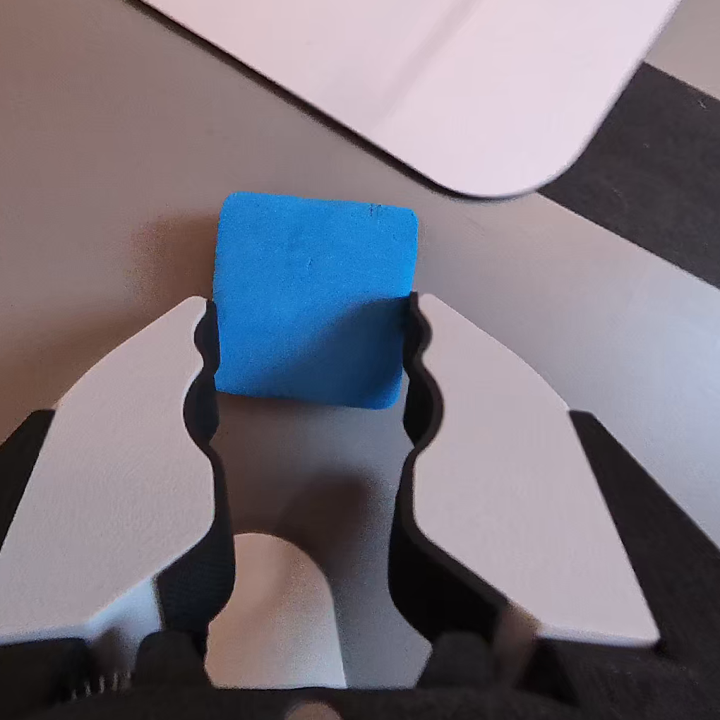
Prompt: how far behind the spot at x=207, y=584, depth-wise, is the spot at x=372, y=502? [mm] Leave out the unit.
Response: 92

Prompt: what is distance of the spot at x=423, y=189 to the camera
[mm] Leave out the unit.
Response: 165

Prompt: please estimate depth for the spot at x=291, y=111
[mm] Leave out the unit.
Response: 164

